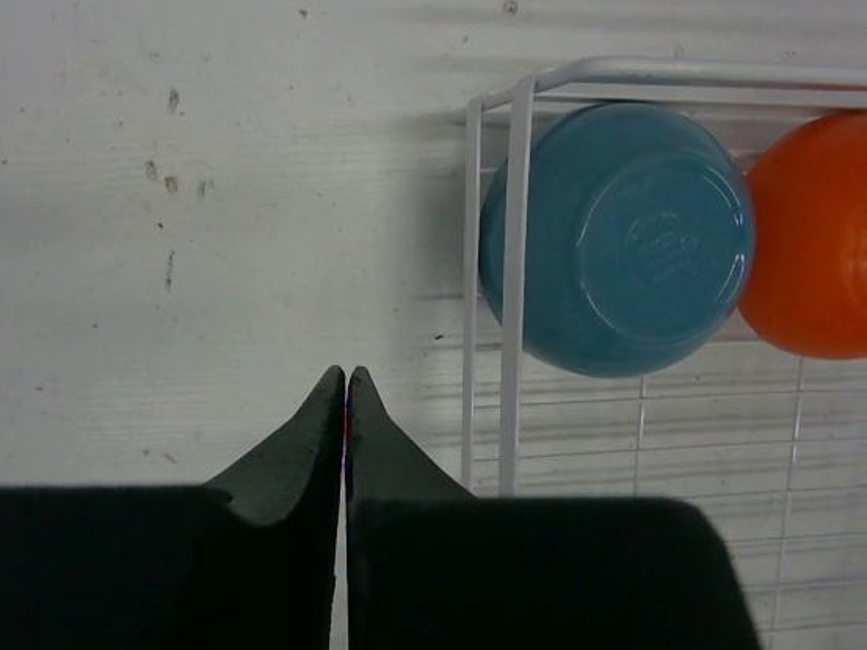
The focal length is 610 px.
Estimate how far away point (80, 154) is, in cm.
27.5
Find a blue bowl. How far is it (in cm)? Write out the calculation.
Location: (642, 227)
Opposite edges: (636, 374), (643, 103)
Apparent span = sqrt((643 - 636)^2 + (374 - 103)^2) = 271 px
Physical span ≈ 10.6 cm
Depth = focal length * physical span / apparent span = 610 * 10.6 / 271 = 23.9 cm
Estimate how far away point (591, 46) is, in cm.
29.7
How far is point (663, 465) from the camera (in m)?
0.345
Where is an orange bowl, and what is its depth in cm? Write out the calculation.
Location: (801, 303)
Opposite edges: (803, 126), (803, 354)
Apparent span = 354 - 126 = 228 px
Physical span ≈ 10.1 cm
Depth = focal length * physical span / apparent span = 610 * 10.1 / 228 = 27.0 cm
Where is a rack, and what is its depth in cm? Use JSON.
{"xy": [750, 431], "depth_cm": 34.8}
